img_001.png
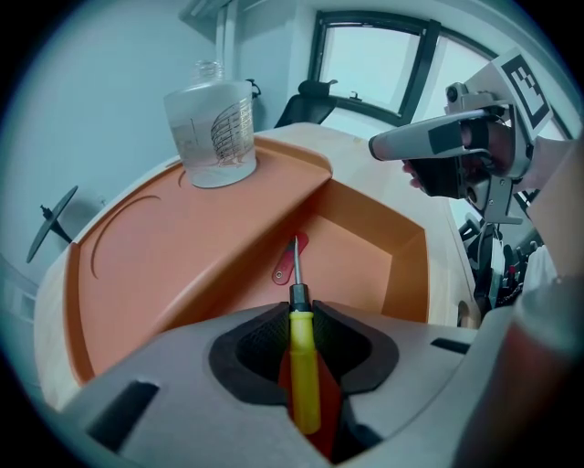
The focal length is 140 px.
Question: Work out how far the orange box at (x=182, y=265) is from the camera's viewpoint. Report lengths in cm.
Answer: Around 6.0 centimeters.

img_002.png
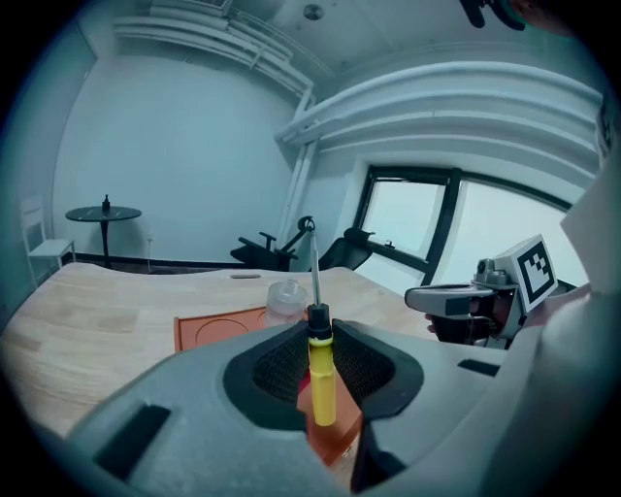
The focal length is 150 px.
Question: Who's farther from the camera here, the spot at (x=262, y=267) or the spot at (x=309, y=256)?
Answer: The spot at (x=309, y=256) is deeper.

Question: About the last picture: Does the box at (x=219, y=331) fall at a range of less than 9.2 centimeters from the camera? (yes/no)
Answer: No

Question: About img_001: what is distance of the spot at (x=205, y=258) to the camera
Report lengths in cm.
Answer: Roughly 6.5 centimeters.

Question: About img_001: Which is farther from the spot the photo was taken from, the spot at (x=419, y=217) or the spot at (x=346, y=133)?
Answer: The spot at (x=346, y=133) sits farther back.

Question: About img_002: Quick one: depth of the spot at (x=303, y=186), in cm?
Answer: I'd say 175.3 centimeters.

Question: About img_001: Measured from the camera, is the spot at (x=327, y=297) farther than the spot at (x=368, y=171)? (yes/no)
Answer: No

